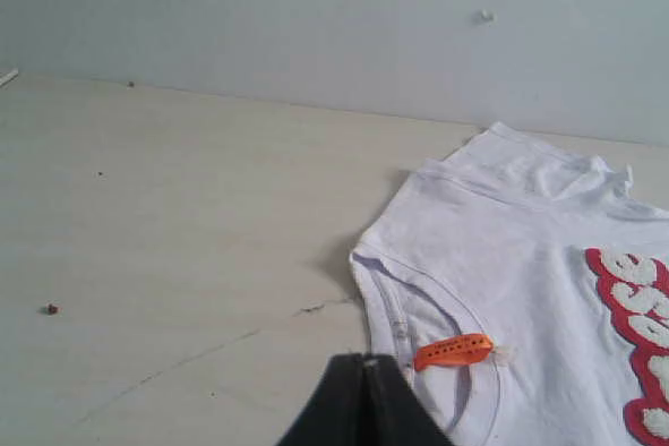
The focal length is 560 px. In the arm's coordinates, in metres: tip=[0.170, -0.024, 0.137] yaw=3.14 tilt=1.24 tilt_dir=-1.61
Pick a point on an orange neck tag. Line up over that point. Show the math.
Orange neck tag: at (464, 350)
Spot straight below the gripper: below the image
Offset right in the image ≈ 0.083 m
Offset up in the image ≈ 0.151 m
Image right, in the arm's axes = (cos(yaw), sin(yaw)) = (cos(3.14), sin(3.14)) = (-1.000, 0.002)
Image up, in the arm's axes = (-sin(yaw), cos(yaw)) = (-0.002, -1.000)
Move = offset right × image right + offset up × image up = 0.083 × (-1.000, 0.002) + 0.151 × (-0.002, -1.000) = (-0.083, -0.151) m
Goal = tip + move = (0.170, -0.024) + (-0.083, -0.151) = (0.087, -0.175) m
Distance to move = √((-0.083)² + (-0.151)²) = 0.172 m
Lined up to begin with (within 0.02 m)? 0.172 ≥ 0.02, so no
